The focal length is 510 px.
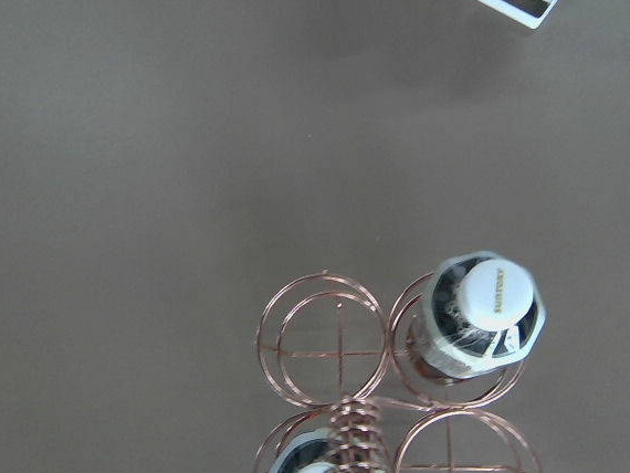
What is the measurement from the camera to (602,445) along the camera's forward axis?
43.7 cm

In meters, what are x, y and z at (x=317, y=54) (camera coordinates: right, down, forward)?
(0.003, -0.198, 0.561)

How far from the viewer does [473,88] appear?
52.5cm

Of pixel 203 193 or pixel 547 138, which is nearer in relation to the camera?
pixel 547 138

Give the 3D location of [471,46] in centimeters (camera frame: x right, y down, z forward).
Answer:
(16.2, -19.6, 53.5)

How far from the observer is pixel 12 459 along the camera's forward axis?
0.513 metres

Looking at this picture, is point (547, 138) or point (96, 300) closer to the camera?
point (547, 138)

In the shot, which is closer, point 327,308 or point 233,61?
point 327,308

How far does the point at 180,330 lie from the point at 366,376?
0.190 m

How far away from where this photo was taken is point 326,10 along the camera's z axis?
0.571m

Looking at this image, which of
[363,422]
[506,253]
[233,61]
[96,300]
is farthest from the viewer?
[233,61]

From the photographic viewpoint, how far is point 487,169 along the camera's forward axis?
1.655 feet

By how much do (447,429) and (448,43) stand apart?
1.258 ft

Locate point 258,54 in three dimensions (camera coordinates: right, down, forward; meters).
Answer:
(-0.063, -0.202, 0.573)

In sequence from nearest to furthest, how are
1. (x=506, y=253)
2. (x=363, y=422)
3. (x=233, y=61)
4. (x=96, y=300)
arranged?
1. (x=363, y=422)
2. (x=506, y=253)
3. (x=96, y=300)
4. (x=233, y=61)

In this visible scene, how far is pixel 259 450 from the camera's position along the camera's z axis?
476 mm

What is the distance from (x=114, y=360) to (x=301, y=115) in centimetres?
31.9

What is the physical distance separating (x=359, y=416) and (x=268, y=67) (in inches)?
15.91

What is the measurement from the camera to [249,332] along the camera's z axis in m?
0.507

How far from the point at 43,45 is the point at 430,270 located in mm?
527

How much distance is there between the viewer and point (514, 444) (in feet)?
1.470

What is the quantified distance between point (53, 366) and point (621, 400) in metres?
0.543

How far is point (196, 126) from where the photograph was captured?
56.5 cm
